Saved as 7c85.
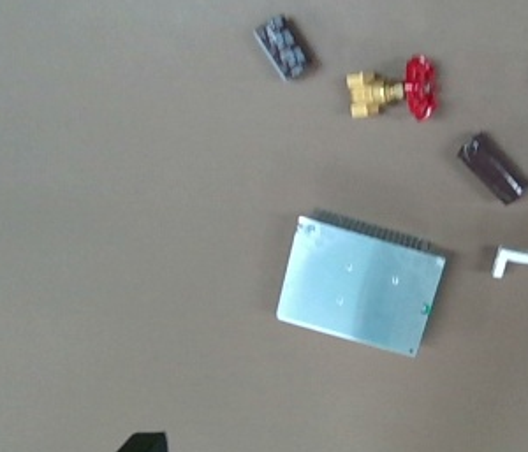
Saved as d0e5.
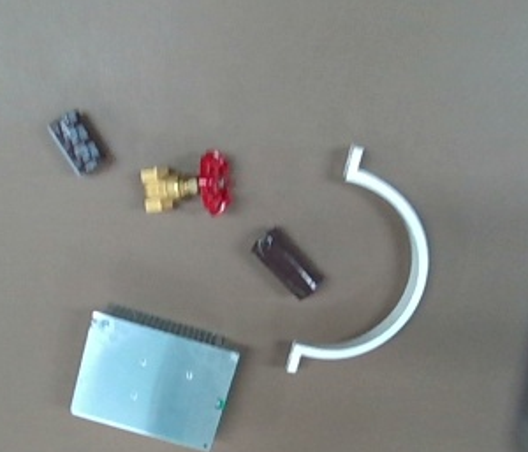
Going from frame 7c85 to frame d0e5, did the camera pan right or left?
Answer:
Right.
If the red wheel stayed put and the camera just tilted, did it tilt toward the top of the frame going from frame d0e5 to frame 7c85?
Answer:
No.
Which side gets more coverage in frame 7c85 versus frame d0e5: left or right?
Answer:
Left.
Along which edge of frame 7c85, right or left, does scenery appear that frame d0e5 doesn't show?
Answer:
Left.
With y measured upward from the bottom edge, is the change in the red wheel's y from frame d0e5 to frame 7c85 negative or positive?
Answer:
Positive.
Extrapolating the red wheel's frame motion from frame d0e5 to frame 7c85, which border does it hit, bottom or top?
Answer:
Top.
